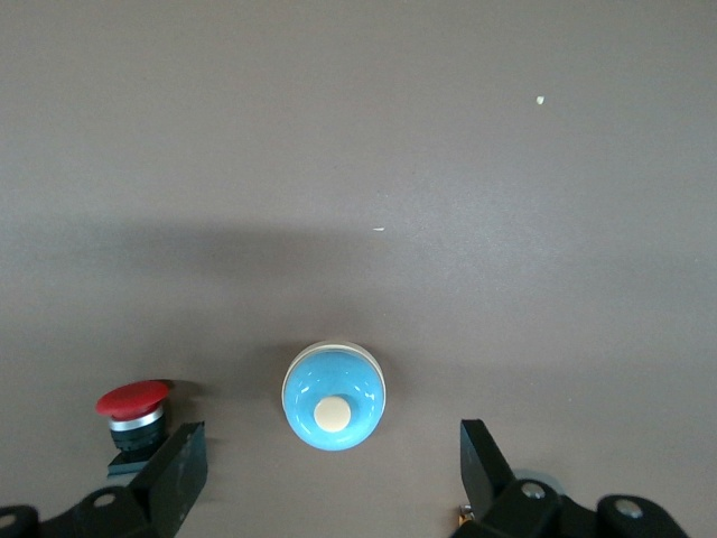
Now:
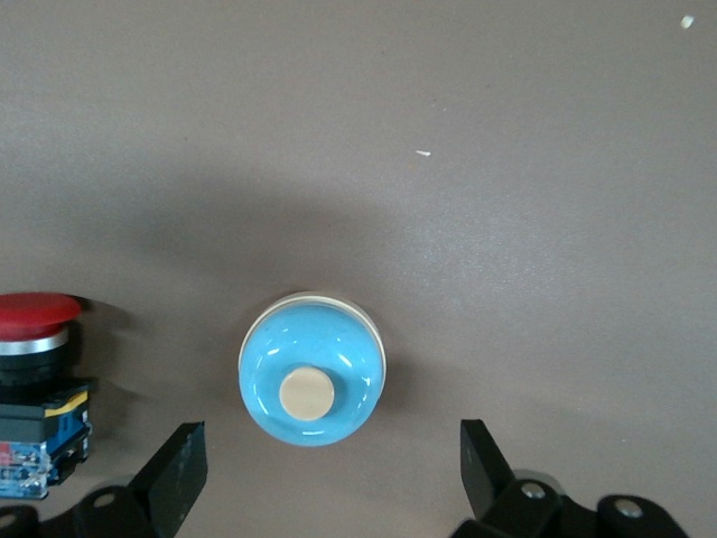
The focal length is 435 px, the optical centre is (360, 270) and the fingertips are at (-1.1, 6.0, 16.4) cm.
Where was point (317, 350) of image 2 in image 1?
[333, 383]
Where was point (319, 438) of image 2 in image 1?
[349, 442]
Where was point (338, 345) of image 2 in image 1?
[347, 377]
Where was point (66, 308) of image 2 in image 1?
[158, 390]
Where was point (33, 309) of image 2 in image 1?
[136, 395]
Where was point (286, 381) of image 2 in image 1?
[317, 408]
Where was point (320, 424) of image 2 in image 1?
[346, 432]
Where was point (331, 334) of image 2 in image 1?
[340, 370]
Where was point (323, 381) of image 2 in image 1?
[341, 403]
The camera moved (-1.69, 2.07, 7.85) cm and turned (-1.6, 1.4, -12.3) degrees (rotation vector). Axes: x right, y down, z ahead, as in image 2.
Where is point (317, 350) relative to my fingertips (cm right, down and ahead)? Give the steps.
Same point in image 1: (333, 383)
Lens distortion: small
With the camera's turn undone = (333, 383) rotated by (1.6, -1.4, 12.3) degrees = (301, 361)
Parallax in x = 301 - 317 = -16 px
Pixels from centre = 301 - 360 = -59 px
Depth = (focal length * move right - pixels from centre * move ahead) / parallax = (435 * (-1.69) - (-59) * 7.85) / (-16) = (-735.15 - (-463.15)) / (-16) = -272 / (-16) = 17.0 cm
Right of the camera = (x - centre x) * depth / focal length = (317 - 360) * 17.0 / 435 = -1.7 cm
Down from the camera = (y - centre y) * depth / focal length = (350 - 270) * 17.0 / 435 = 3.1 cm
From the fingertips = (right, down, depth) - fingertips = (-1.7, 3.1, 17.0) - (-1.1, 6.0, 16.4) = (-0.6, -2.9, 0.6) cm
Between the fingers? no
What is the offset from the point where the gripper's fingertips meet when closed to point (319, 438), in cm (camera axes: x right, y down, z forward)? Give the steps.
Same point in image 1: (349, 442)
Lens distortion: small
With the camera's turn undone = (349, 442) rotated by (1.6, -1.4, 12.3) degrees = (304, 421)
Parallax in y = 421 - 438 = -17 px
Pixels from centre = 421 - 270 = 151 px
Depth = (focal length * move down - pixels from centre * move ahead) / parallax = (435 * 2.07 - 151 * 7.85) / (-17) = (900.45 - 1185.35) / (-17) = -284.9 / (-17) = 16.8 cm
Right of the camera = (x - centre x) * depth / focal length = (319 - 360) * 16.8 / 435 = -1.6 cm
Down from the camera = (y - centre y) * depth / focal length = (438 - 270) * 16.8 / 435 = 6.5 cm
From the fingertips = (right, down, depth) - fingertips = (-1.6, 6.5, 16.8) - (-1.1, 6.0, 16.4) = (-0.5, 0.5, 0.4) cm
Between the fingers? maybe
